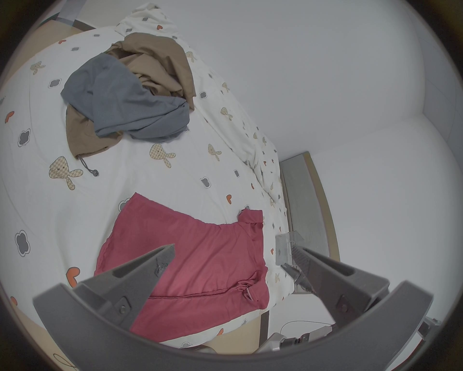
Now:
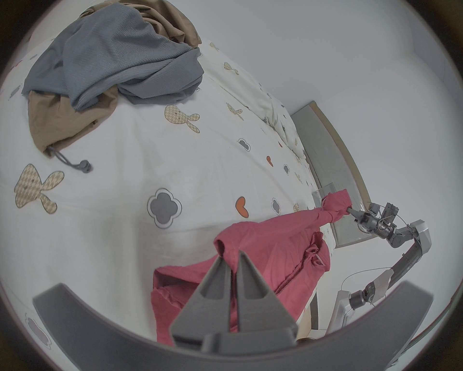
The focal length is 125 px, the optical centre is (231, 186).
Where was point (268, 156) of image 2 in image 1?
[229, 195]
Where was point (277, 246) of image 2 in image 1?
[201, 264]
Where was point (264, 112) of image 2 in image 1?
[246, 156]
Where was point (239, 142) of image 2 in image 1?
[202, 179]
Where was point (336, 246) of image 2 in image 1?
[293, 292]
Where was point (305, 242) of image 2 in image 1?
[242, 275]
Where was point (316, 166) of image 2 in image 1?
[292, 211]
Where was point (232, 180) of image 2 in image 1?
[181, 206]
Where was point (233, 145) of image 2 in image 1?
[195, 181]
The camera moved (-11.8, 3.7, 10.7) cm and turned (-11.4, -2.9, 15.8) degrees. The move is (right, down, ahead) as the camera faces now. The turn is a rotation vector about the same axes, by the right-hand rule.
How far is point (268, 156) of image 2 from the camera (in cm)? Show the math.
Same point in image 1: (229, 195)
Lens distortion: small
Corrected for the turn = (229, 195) rotated by (11.4, 2.9, -15.8) degrees = (234, 170)
Shift in x = 234 - 268 = -34 px
Pixels from centre = 234 - 231 = 3 px
Depth = (focal length * move right - pixels from centre * move ahead) / shift = (125 * (-11.8) - 3 * 10.7) / (-34) = (-1475 - 32.1) / (-34) = -1507.1 / (-34) = 44.3 cm
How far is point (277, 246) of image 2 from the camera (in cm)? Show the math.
Same point in image 1: (201, 264)
Lens distortion: too large to triangulate
Depth by eye ≈ 26.0 cm
